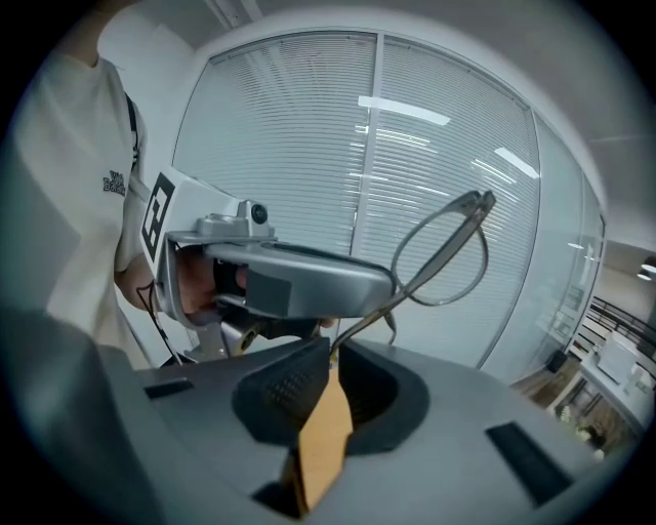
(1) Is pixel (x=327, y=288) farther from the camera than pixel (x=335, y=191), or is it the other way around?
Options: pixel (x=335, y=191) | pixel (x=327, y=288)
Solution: pixel (x=335, y=191)
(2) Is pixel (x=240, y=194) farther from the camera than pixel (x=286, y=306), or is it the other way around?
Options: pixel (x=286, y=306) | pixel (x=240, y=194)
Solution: pixel (x=240, y=194)
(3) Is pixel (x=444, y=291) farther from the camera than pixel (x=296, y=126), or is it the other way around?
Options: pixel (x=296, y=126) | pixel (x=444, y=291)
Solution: pixel (x=444, y=291)
